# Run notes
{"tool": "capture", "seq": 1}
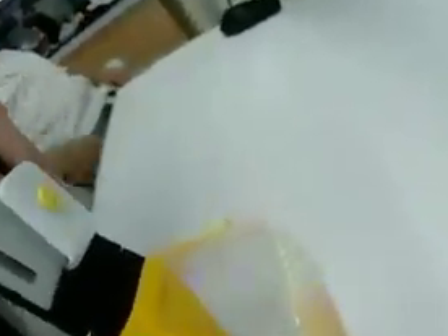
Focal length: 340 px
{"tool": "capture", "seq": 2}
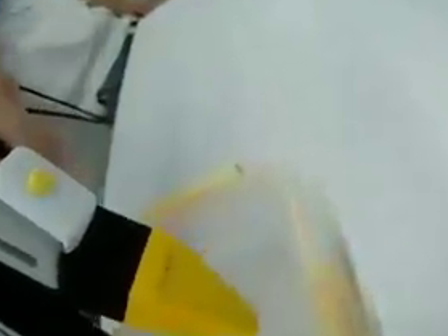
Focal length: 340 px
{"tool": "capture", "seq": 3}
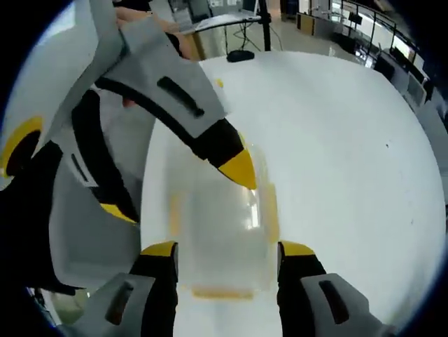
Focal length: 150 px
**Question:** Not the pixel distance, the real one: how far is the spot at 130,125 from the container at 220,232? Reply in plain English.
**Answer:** The straight-line distance between the spot at 130,125 and the container at 220,232 is 30.4 centimeters.

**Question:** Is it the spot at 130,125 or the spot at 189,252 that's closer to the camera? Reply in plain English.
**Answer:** Of the spot at 130,125 and the spot at 189,252, the camera is closer to the spot at 189,252.

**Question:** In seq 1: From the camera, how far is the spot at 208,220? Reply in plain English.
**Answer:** Along the camera's viewing axis, the spot at 208,220 is 27.8 centimeters out.

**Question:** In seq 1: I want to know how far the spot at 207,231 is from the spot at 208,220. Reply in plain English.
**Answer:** Between the spot at 207,231 and the spot at 208,220, the distance is 1.2 centimeters.

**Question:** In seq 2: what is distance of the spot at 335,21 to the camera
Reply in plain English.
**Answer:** From where the picture was taken, the spot at 335,21 is about 28.3 centimeters away.

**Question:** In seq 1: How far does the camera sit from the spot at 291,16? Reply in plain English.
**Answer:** From where the picture was taken, the spot at 291,16 is about 46.2 centimeters away.

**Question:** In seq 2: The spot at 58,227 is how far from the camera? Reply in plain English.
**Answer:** The spot at 58,227 is at a depth of 7.6 centimeters.

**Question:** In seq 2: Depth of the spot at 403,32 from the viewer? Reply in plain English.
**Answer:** In camera coordinates, the spot at 403,32 has a depth of 23.4 centimeters.

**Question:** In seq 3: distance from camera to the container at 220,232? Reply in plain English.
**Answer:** The range from the camera to the container at 220,232 is 20.9 centimeters.

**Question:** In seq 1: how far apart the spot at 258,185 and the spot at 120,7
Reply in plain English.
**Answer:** The segment joining the spot at 258,185 and the spot at 120,7 has a length of 188.5 centimeters.

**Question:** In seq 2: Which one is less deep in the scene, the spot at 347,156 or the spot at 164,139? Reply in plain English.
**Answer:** Of the spot at 347,156 and the spot at 164,139, the shallower in depth is the spot at 347,156.

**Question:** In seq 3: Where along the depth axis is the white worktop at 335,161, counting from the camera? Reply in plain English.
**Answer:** From the look of it, the white worktop at 335,161 is 21.8 centimeters from the camera.

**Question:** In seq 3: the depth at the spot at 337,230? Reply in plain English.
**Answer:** Looking through the camera, the spot at 337,230 is about 17.3 centimeters away.

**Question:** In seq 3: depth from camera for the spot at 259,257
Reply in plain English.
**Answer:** Seen from the camera, the spot at 259,257 lies at a depth of 18.4 centimeters.

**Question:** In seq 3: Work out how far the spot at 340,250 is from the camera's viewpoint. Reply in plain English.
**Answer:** The spot at 340,250 lies at roughly 15.8 centimeters from the camera.

